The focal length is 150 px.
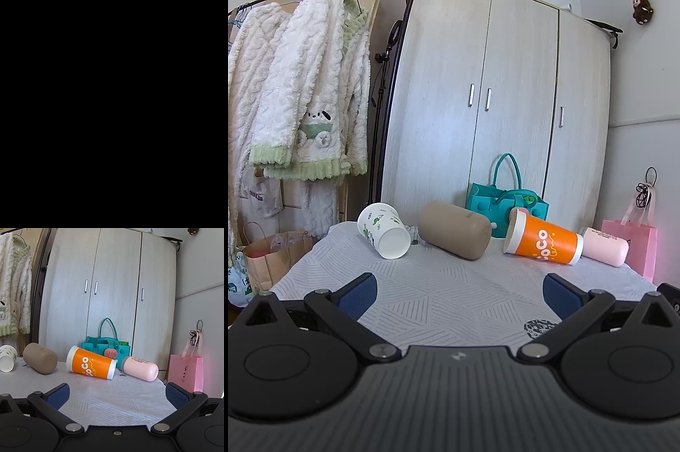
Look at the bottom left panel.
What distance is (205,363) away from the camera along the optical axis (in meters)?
0.748

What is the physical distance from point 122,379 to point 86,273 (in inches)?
33.45

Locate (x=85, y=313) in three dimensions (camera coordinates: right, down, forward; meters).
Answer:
(-0.188, -0.185, 1.024)

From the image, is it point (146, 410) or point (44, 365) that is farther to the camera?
point (44, 365)

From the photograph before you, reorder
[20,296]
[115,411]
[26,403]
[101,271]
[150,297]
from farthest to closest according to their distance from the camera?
[150,297] → [101,271] → [20,296] → [115,411] → [26,403]

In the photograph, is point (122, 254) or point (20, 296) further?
point (122, 254)

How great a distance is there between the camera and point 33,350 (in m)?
0.392

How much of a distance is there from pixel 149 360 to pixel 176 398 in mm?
1097

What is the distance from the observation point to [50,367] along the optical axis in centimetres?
39.4

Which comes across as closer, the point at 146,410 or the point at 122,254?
the point at 146,410

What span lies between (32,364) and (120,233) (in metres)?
1.162

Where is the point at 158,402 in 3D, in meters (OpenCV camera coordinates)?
(0.103, 0.140, 0.301)

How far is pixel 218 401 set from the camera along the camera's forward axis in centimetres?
6.9

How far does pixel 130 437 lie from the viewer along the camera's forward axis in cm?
4.7

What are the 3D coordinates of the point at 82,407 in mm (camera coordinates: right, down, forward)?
(-56, 125, 256)

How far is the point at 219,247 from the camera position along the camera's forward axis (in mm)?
600

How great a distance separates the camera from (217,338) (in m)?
0.674

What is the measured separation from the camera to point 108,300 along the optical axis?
1.045 m

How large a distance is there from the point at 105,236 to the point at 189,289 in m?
0.767

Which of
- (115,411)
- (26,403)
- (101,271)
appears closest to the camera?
(26,403)

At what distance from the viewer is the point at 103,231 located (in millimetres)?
966

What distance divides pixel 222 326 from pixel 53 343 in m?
1.072

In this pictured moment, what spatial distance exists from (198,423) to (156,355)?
1.173 meters
